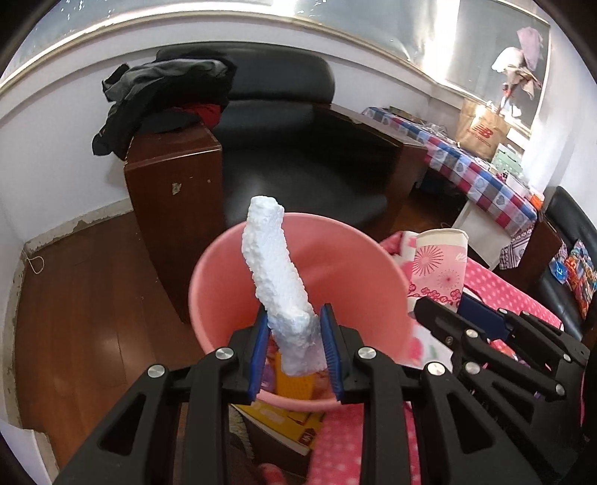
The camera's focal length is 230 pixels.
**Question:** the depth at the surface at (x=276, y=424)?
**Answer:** Depth: 30.3 cm.

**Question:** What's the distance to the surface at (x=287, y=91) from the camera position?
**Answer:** Depth: 80.2 cm.

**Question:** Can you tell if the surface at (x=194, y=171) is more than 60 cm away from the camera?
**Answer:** no

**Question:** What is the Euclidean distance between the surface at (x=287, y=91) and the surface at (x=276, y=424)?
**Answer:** Somewhere around 108.8 cm.

